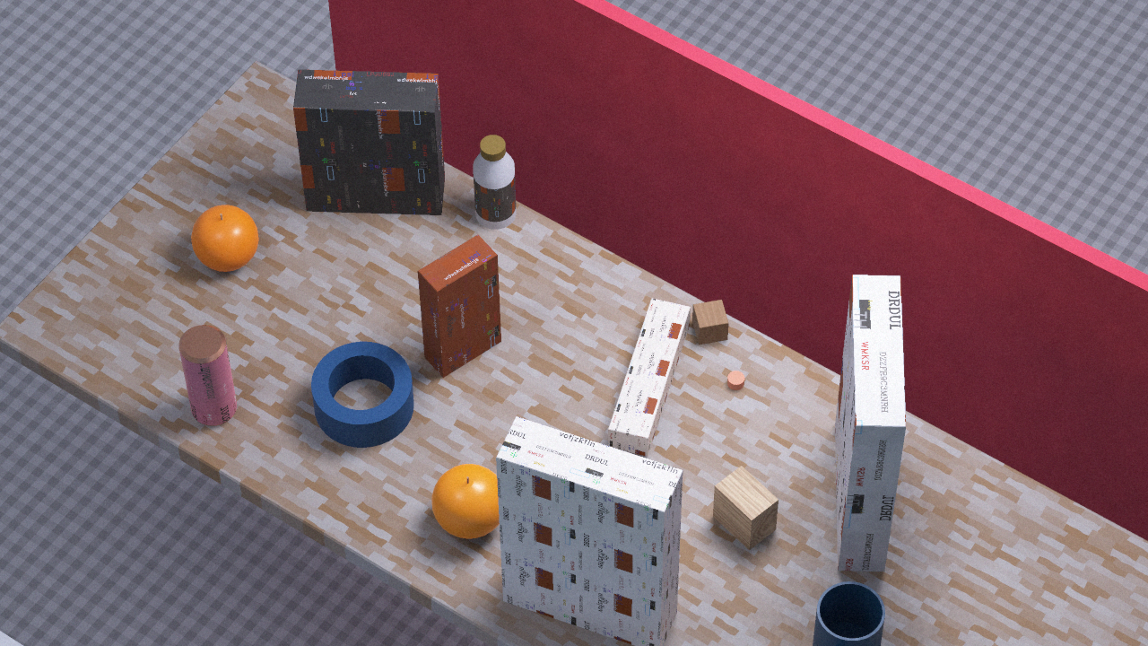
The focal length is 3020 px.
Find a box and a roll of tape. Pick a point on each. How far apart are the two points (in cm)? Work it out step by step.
Box: at (588, 533), depth ~ 316.3 cm
Roll of tape: at (356, 368), depth ~ 350.7 cm
Difference across the image ~ 31.6 cm
Depth difference = 350.7 - 316.3 = 34.4 cm
Straight-line distance = sqrt(difference across the image**2 + depth difference**2) = sqrt(31.6**2 + 34.4**2) = 46.7 cm
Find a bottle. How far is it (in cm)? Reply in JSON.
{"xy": [494, 184], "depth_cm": 358.2}
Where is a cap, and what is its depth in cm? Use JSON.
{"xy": [735, 380], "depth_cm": 350.7}
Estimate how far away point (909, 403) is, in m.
3.788
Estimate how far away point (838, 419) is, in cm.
342.7
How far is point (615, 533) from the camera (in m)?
3.142
